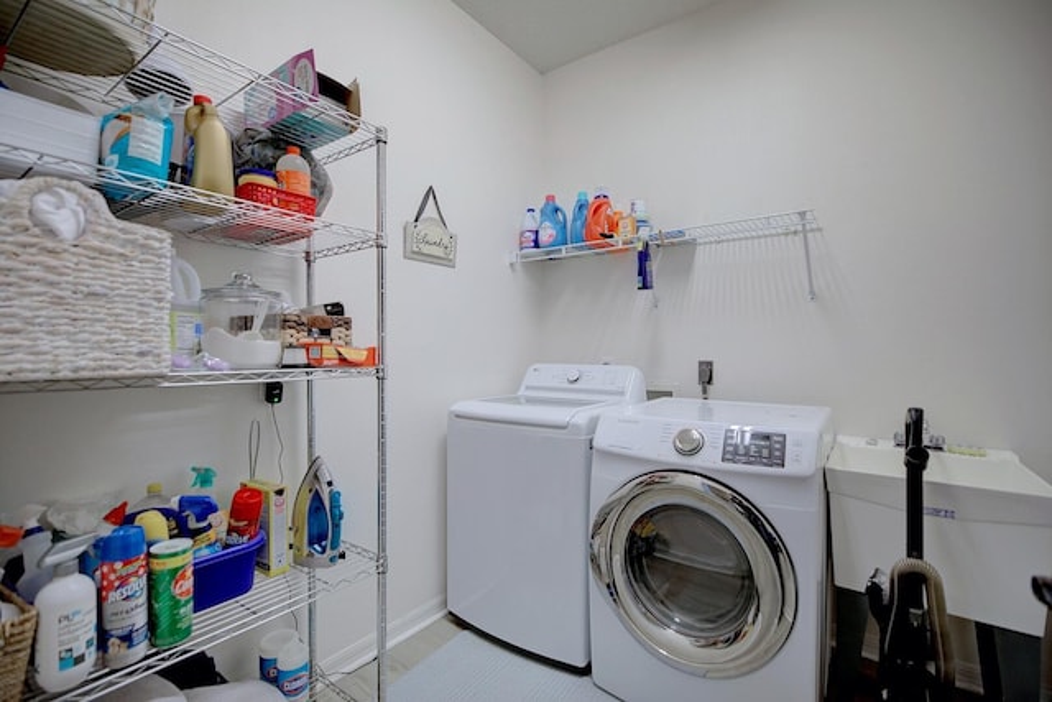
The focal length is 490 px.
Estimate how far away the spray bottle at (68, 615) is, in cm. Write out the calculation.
Opposite edges: (65, 541), (63, 691)
Physical size ≈ 24.7 cm
Apparent size = √((65 - 63)² + (691 - 541)²) = 150 px
Distance = focal length × physical size / apparent size = 490 × 24.7 / 150 = 80.7 cm
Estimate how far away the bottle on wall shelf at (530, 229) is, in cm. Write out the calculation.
Opposite edges: (529, 207), (528, 249)
Physical size ≈ 22.0 cm
Apparent size = √((529 - 528)² + (249 - 207)²) = 42 px
Distance = focal length × physical size / apparent size = 490 × 22.0 / 42 = 256.7 cm
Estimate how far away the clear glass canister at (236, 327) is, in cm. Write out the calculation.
Opposite edges: (241, 273), (241, 369)
Physical size ≈ 24.1 cm
Apparent size = 369 - 273 = 96 px
Distance = focal length × physical size / apparent size = 490 × 24.1 / 96 = 123.0 cm
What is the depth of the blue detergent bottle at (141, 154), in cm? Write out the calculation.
Opposite edges: (137, 100), (136, 201)
Physical size ≈ 18.8 cm
Apparent size = √((137 - 136)² + (201 - 100)²) = 101 px
Distance = focal length × physical size / apparent size = 490 × 18.8 / 101 = 91.2 cm
